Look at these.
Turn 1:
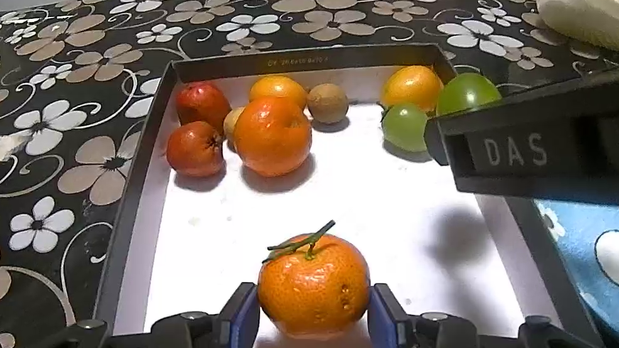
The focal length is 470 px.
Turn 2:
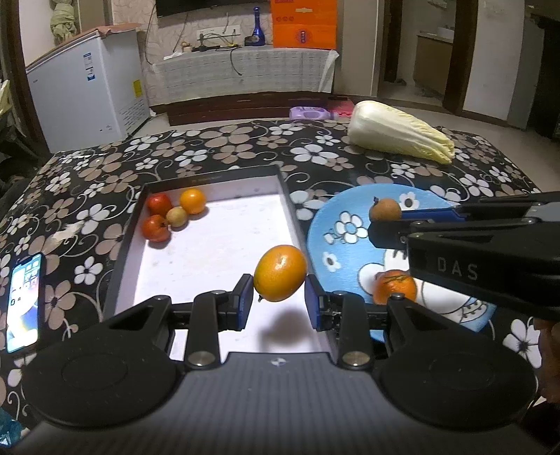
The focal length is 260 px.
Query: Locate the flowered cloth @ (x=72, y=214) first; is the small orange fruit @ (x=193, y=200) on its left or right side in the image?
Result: right
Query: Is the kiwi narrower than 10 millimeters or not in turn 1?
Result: no
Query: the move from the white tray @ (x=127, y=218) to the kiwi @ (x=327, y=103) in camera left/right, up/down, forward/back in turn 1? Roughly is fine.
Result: 89 millimeters right / 63 millimeters up / 84 millimeters forward
